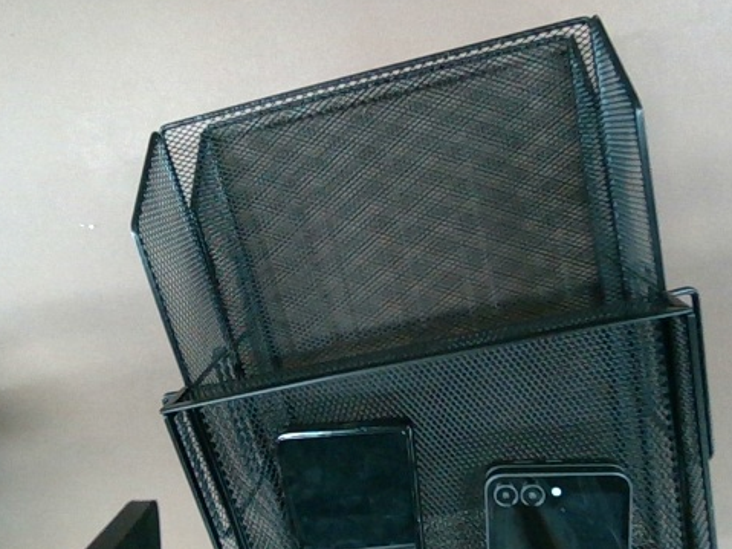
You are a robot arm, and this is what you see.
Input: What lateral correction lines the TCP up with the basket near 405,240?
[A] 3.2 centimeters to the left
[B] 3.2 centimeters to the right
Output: B
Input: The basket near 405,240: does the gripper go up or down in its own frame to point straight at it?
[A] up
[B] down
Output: A
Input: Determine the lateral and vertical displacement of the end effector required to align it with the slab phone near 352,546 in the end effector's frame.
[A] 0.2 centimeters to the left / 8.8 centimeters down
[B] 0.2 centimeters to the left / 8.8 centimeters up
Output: A
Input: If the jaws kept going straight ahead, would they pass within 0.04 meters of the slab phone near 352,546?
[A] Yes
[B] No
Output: B
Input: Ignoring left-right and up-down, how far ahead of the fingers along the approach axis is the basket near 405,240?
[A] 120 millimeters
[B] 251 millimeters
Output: B
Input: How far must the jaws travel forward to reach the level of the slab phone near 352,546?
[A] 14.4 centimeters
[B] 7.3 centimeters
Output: A
